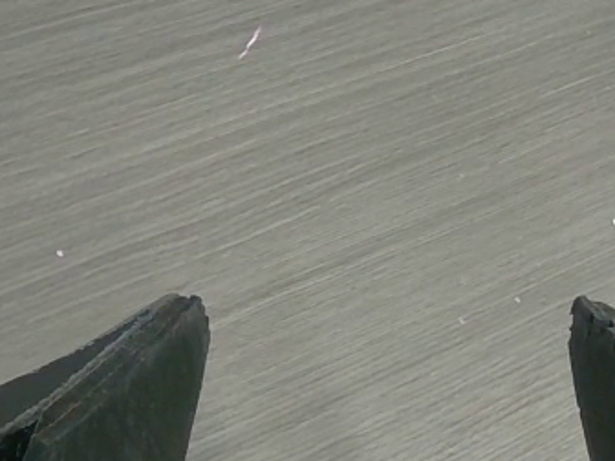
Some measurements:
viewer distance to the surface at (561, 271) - 15.3 inches
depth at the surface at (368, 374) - 14.3 inches
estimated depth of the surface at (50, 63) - 16.4 inches
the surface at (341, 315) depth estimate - 14.7 inches
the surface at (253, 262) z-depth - 15.0 inches
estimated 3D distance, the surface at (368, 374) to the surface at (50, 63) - 9.6 inches
